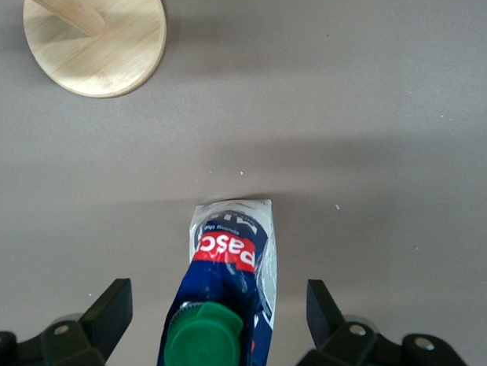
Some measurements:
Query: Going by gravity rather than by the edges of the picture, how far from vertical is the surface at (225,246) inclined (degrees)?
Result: 28°
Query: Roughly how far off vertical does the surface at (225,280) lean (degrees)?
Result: 47°
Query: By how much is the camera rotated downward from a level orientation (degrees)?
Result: 80°
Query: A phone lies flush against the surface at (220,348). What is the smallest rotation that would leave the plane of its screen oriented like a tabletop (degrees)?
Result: 7°
